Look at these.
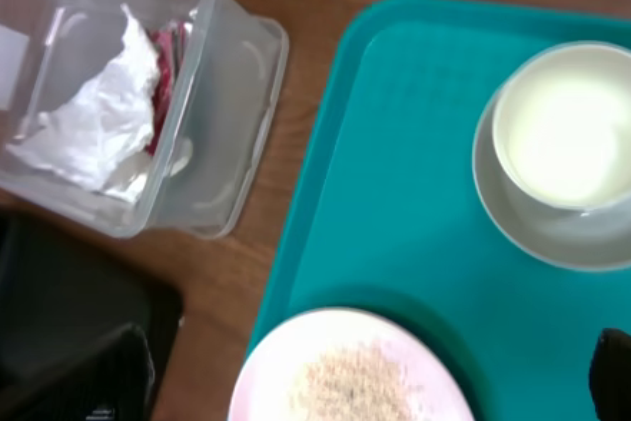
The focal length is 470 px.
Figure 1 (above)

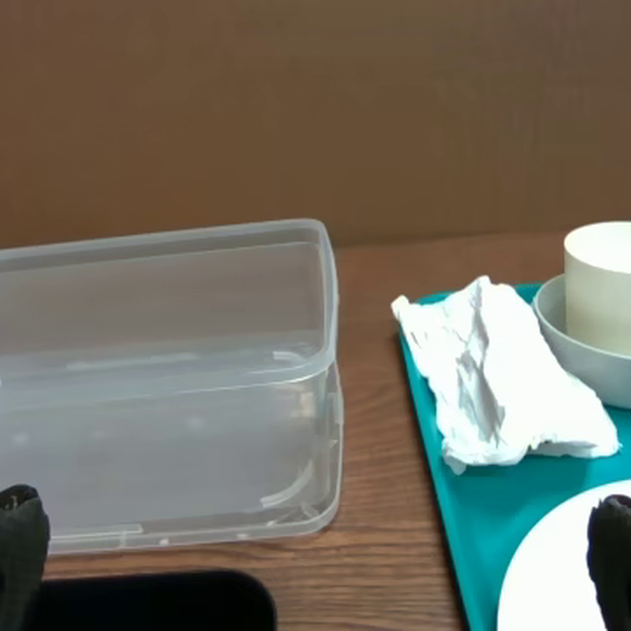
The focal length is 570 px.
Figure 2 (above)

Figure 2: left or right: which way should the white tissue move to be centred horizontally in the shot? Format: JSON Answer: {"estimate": "left"}
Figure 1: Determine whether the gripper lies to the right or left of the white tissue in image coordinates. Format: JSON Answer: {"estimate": "right"}
